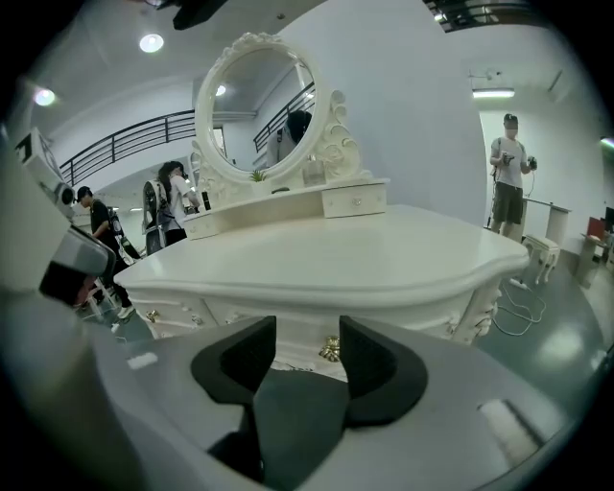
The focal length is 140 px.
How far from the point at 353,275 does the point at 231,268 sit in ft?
0.516

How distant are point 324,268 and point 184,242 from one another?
2.111 ft

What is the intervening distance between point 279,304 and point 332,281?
0.055 meters

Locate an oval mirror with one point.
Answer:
[256,107]

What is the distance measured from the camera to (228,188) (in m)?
0.513

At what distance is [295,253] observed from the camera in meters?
0.201

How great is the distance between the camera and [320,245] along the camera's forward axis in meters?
0.217

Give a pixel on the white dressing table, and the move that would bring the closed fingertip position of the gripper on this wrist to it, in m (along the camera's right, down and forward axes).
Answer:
[384,258], offset (0.091, -0.038, 0.040)

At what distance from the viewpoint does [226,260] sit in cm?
22.2

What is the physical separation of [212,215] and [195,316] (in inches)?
13.98

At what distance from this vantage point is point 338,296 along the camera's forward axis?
11.3 cm

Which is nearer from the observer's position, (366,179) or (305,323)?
(305,323)

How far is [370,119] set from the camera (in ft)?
1.303

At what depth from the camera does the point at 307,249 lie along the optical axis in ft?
0.686

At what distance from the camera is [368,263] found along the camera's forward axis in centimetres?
14.3

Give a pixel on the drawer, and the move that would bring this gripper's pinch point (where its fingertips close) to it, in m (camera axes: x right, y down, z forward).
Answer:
(292, 352), offset (-0.015, 0.108, 0.081)

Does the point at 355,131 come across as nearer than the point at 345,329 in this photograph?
No

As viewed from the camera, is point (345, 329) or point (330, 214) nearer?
point (345, 329)

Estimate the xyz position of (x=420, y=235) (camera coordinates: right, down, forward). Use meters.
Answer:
(0.173, -0.015, 0.187)

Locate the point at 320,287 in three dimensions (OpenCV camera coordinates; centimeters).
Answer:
(1.2, 3.6, 12.0)
